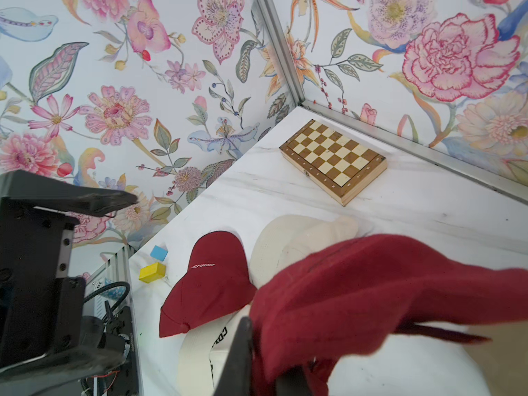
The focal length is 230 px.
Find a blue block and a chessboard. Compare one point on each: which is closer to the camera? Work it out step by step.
Blue block: pixel (158, 253), depth ~ 64.6 cm
Chessboard: pixel (342, 166), depth ~ 49.4 cm
Depths: 49.4 < 64.6
Answer: chessboard
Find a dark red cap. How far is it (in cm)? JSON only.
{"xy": [214, 289], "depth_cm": 42.0}
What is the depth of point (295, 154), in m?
0.582
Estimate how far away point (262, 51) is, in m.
0.673
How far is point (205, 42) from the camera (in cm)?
59.4
